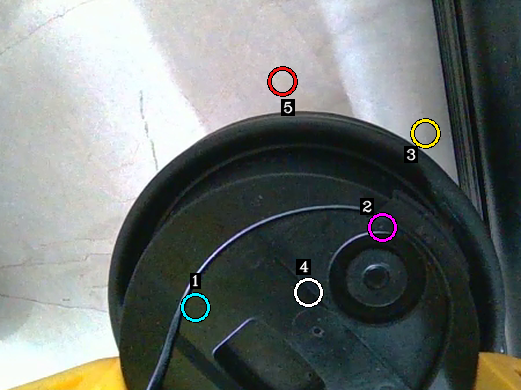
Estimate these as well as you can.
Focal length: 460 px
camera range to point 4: 82 mm
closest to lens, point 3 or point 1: point 1
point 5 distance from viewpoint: 200 mm
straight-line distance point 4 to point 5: 136 mm
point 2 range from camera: 79 mm
